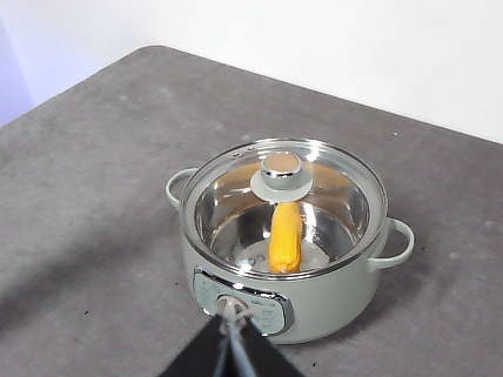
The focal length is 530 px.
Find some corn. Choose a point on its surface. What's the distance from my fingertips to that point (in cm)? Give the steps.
Where the fingertips would meet: pixel (234, 326), depth ≈ 13.4 cm
Corn: pixel (284, 239), depth ≈ 62.6 cm
Ahead = object depth − fingertip depth = 62.6 − 13.4 = 49.2 cm
Right of the fingertips ≈ 5.9 cm
Down from the fingertips ≈ -0.8 cm
Total distance = √(ahead² + right² + down²) = √(49.2² + 5.9² + (-0.8)²) = 49.6 cm
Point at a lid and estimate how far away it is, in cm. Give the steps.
Position in the image: (283, 195)
Edges: (182, 209), (386, 209)
Apparent span = 386 − 182 = 204 px
Physical span ≈ 23.3 cm
Depth = focal length × physical span / apparent span = 530 × 23.3 / 204 = 60.5 cm
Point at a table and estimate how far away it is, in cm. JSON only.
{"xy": [51, 239], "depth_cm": 78.5}
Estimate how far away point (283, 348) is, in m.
0.632
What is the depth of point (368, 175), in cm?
63.0
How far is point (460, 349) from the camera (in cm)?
61.3
